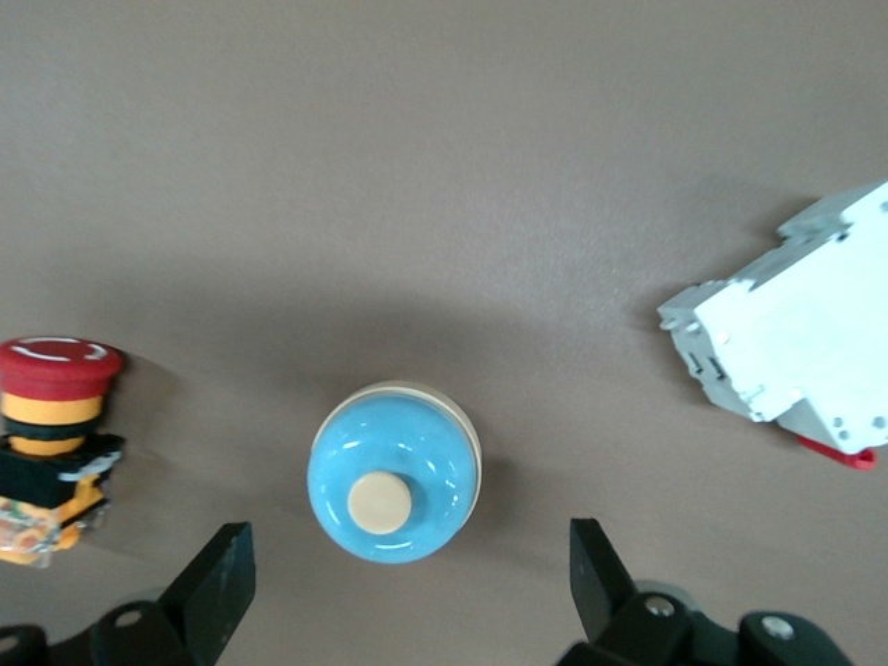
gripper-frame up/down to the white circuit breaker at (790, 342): up: 6cm
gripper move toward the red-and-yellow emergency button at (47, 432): left: 13cm, then up: 2cm, then forward: 2cm
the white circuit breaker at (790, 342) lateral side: right
